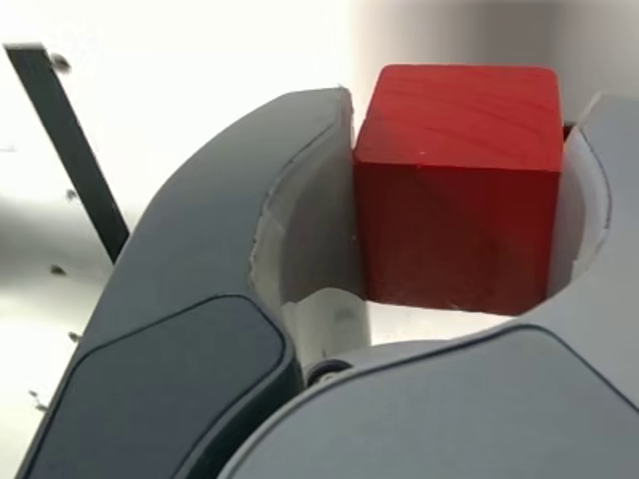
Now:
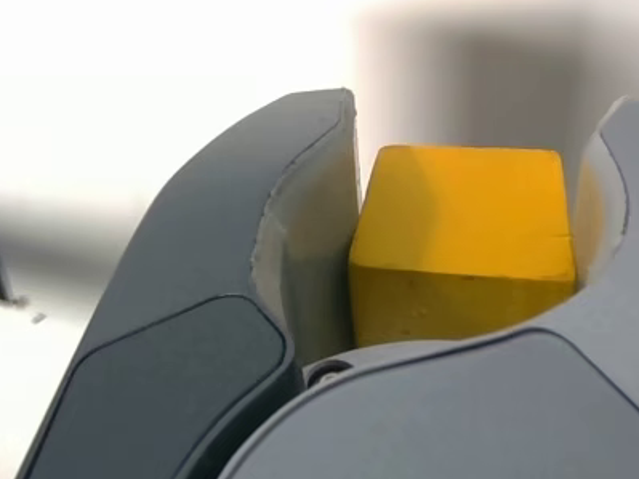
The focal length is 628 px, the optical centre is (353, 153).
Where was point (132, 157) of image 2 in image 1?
[257, 81]
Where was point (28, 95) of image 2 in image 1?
[138, 34]
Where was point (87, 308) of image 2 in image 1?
hidden
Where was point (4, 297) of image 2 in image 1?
hidden
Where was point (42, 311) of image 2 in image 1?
hidden
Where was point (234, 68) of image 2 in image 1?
out of view
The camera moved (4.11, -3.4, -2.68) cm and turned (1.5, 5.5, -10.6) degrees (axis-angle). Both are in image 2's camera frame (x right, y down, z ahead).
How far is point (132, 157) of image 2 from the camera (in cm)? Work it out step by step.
In image 1: (257, 81)
Lens distortion: small
Without the rotation = (257, 81) rotated by (-1.5, -5.5, 10.6) degrees = (209, 74)
Shift in y = 74 − 157 = -83 px
Pixels from centre = 74 − 153 = -79 px
Depth = (focal length × move down − pixels from centre × move ahead) / shift = (628 × (-3.4) − (-79) × (-2.68)) / (-83) = (-2135.2 − 211.72) / (-83) = -2346.92 / (-83) = 28.3 cm
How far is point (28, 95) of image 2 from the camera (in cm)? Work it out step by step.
In image 1: (138, 34)
Lens distortion: small
Without the rotation = (138, 34) rotated by (-1.5, -5.5, 10.6) degrees = (95, 3)
Shift in y = 3 − 95 = -92 px
Pixels from centre = 3 − 153 = -150 px
Depth = (focal length × move down − pixels from centre × move ahead) / shift = (628 × (-3.4) − (-150) × (-2.68)) / (-92) = (-2135.2 − 402) / (-92) = -2537.2 / (-92) = 27.6 cm
